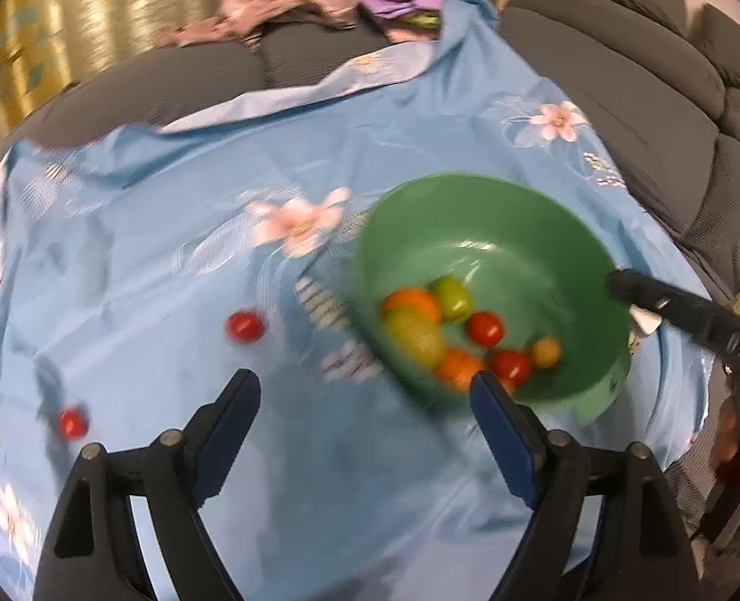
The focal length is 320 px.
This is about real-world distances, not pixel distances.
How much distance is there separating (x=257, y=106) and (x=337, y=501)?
0.539 metres

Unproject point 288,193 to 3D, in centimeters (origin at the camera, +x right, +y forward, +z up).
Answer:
(-8.8, 31.9, 11.6)

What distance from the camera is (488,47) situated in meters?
0.482

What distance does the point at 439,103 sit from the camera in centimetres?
52.2

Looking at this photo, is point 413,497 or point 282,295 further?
point 282,295

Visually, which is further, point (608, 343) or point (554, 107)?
point (554, 107)

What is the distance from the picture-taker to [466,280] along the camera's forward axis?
10.50 inches

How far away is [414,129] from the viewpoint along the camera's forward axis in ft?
1.507

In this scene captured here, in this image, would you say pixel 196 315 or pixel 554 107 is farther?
pixel 554 107

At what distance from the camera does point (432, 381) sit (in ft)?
0.474

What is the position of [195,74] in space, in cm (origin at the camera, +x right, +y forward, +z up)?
(-28.8, 35.6, 37.0)

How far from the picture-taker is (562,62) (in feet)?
1.464

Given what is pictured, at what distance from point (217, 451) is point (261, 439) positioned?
13.2 cm

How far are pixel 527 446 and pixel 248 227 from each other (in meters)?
0.271

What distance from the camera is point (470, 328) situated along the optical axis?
22.8 centimetres

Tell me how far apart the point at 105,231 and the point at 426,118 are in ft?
1.800

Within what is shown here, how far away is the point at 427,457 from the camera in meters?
0.162

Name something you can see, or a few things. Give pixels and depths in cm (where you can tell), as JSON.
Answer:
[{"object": "green bowl", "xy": [495, 223], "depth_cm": 26.8}, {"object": "grey sofa", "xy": [623, 85]}, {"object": "cloth", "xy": [163, 243], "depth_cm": 27.5}]
